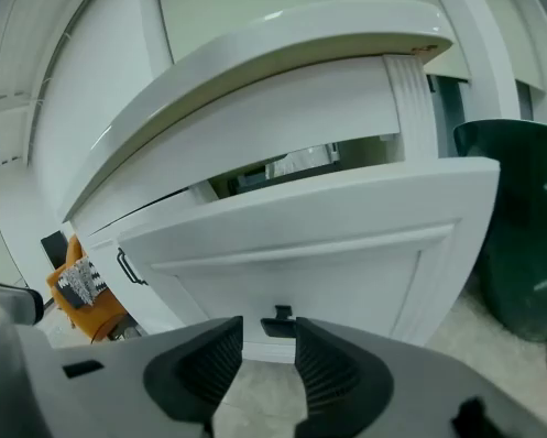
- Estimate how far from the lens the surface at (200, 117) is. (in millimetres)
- approx. 189 mm
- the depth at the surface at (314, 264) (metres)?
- approx. 0.106 m
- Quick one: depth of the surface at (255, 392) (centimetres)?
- approx. 40.5 cm
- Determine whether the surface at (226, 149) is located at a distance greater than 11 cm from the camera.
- yes
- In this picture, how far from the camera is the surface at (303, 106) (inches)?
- approx. 6.5 in
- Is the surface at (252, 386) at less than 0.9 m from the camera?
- yes
